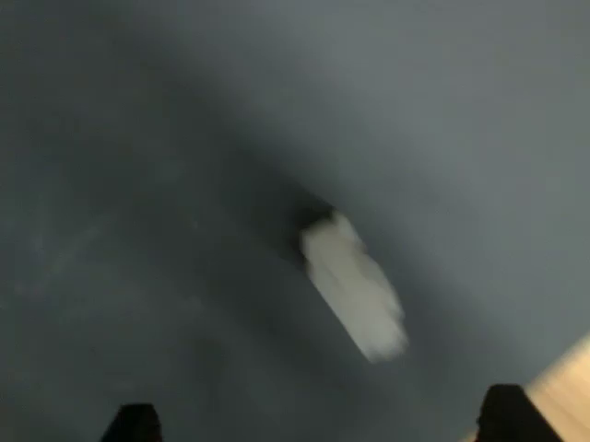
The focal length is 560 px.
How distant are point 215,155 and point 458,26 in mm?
65

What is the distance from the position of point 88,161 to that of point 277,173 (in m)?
0.047

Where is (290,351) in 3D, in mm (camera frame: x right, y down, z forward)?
(-2, 36, 155)

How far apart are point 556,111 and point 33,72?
4.90 inches

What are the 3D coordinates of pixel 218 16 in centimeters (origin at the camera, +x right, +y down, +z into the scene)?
(-1.8, -4.7, 13.0)

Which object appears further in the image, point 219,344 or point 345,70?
point 219,344

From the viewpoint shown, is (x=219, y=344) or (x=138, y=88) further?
(x=219, y=344)

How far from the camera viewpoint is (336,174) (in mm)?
140

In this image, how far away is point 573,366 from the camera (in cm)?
15.6

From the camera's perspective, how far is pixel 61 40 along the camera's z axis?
13.2cm

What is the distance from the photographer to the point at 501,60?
132 millimetres

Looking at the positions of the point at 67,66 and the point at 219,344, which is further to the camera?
the point at 219,344

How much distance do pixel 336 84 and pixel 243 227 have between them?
43mm

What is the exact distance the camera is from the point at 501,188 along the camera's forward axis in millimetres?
141

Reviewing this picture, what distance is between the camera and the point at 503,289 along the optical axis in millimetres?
149

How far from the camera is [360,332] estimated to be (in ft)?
0.428

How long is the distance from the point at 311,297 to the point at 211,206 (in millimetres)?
36

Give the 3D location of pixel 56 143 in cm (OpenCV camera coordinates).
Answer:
(-5.9, -1.9, 13.8)

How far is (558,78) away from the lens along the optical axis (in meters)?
0.133

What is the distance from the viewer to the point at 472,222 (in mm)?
143

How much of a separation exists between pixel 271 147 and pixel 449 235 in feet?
0.167
